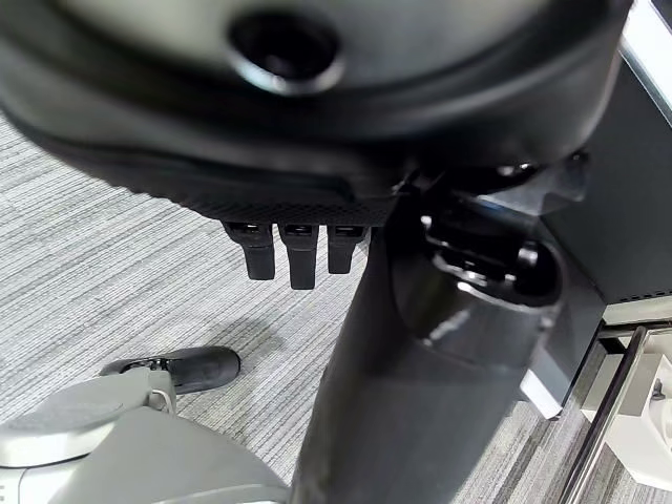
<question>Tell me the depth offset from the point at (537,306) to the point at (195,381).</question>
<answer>442 millimeters more distance.</answer>
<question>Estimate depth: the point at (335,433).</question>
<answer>Roughly 94 millimeters from the viewpoint.</answer>
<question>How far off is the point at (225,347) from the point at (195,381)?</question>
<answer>90 millimeters</answer>
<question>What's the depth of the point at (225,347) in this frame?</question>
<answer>It's 591 millimeters away.</answer>
